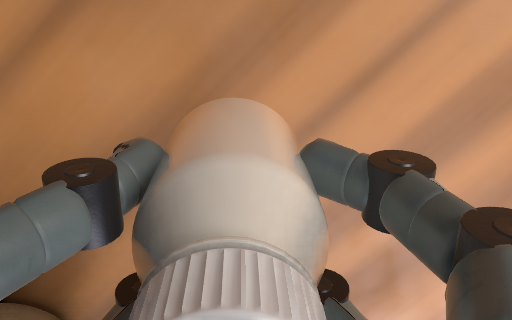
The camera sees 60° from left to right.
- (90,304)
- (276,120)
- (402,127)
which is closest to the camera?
(276,120)

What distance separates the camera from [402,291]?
24.6 cm

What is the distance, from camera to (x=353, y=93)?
0.202 meters

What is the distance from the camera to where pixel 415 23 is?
7.52 inches

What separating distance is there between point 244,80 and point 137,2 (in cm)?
5.5

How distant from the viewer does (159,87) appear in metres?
0.198

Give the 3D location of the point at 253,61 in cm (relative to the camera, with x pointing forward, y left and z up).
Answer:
(19.5, 0.1, 4.3)

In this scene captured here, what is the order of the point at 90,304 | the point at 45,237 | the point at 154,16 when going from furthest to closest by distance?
1. the point at 90,304
2. the point at 154,16
3. the point at 45,237

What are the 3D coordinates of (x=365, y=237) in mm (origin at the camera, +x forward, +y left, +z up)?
(232, -57, -40)

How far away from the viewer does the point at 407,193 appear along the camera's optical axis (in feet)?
0.318

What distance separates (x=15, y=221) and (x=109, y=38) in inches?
4.88

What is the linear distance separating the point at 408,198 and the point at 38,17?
0.165 meters

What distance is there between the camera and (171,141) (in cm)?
12.9

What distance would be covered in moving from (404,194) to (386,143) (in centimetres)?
11.9

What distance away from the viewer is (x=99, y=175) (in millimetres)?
99

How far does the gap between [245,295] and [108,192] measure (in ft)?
0.165

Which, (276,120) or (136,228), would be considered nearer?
(136,228)

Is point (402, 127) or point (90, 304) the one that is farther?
point (90, 304)

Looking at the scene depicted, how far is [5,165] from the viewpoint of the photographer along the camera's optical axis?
0.685ft

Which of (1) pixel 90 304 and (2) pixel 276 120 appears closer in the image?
(2) pixel 276 120

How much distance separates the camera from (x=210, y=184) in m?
0.089

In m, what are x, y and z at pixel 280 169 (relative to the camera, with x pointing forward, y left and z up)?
(0.096, -0.005, -0.002)

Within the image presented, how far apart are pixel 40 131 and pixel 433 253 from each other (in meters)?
0.179
